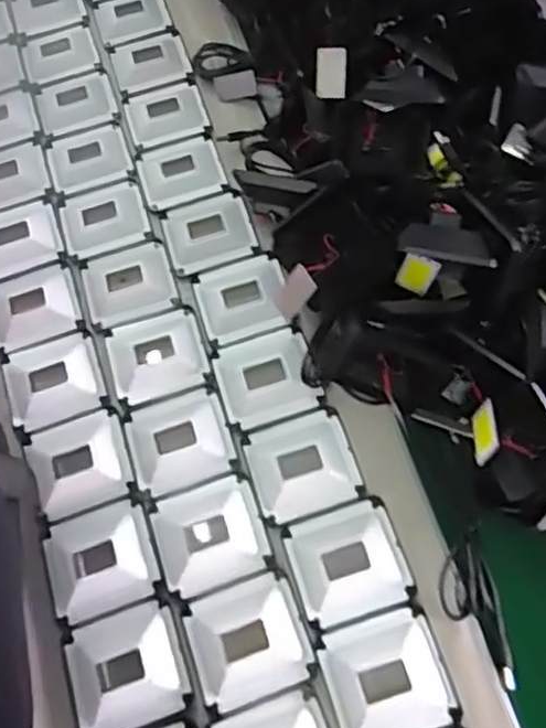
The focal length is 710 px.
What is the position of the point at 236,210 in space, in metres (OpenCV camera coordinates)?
(-0.033, -0.141, 0.641)

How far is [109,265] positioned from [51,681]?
0.303m

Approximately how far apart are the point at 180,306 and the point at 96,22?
0.343 metres

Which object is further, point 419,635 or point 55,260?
point 55,260

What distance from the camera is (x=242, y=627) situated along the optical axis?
0.553 m

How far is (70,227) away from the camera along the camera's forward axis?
0.638 m

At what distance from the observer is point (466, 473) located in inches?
23.25

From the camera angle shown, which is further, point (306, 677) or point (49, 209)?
point (49, 209)

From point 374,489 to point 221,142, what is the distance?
1.100ft

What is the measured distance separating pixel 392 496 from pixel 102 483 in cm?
21.8

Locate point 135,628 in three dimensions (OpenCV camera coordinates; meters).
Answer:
(-0.100, 0.175, 0.561)

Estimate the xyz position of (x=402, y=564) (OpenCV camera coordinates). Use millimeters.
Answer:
(87, 130, 571)

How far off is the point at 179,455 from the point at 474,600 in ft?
0.746

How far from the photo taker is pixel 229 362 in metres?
0.606

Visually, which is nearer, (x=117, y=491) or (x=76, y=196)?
(x=117, y=491)

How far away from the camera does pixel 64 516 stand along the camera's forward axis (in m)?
0.578

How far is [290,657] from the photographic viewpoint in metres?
0.557

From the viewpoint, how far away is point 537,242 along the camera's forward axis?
21.93 inches

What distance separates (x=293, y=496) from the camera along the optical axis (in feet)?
1.907

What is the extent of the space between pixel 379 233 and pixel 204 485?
23.8 centimetres

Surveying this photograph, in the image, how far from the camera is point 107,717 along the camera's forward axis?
1.805 ft
